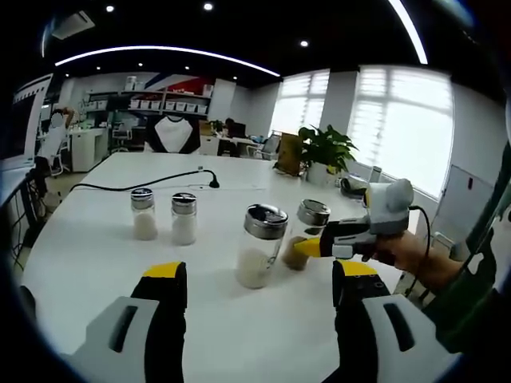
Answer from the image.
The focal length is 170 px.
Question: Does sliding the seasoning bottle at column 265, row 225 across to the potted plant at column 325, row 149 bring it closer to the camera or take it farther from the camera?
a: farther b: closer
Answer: a: farther

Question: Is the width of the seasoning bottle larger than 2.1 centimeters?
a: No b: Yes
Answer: b: Yes

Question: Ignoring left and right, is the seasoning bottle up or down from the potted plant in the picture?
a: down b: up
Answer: a: down

